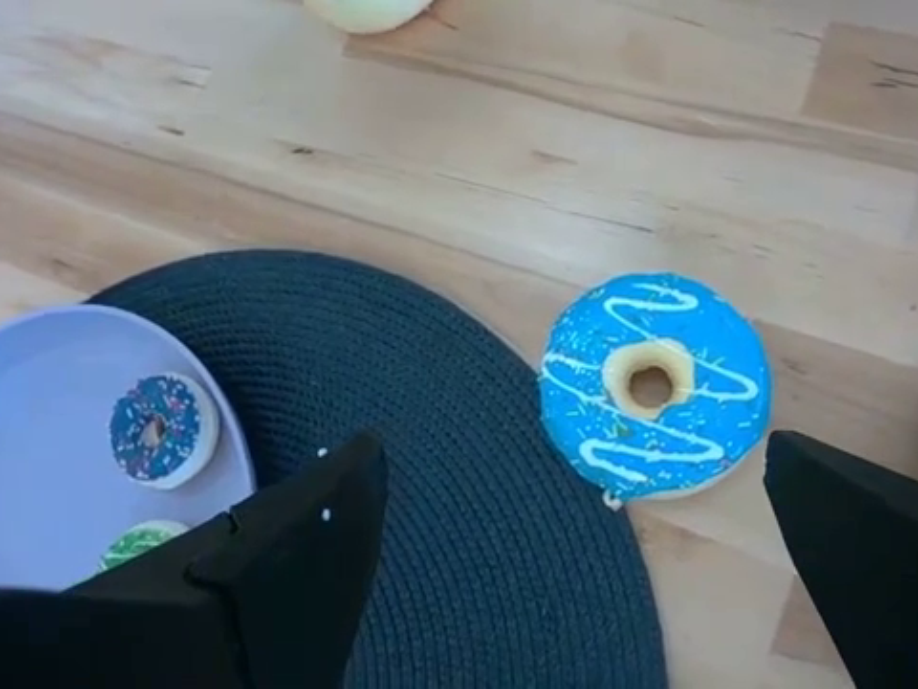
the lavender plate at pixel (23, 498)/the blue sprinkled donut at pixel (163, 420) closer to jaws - the blue sprinkled donut
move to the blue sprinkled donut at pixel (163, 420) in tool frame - left: 162 mm; down: 66 mm; forward: 140 mm
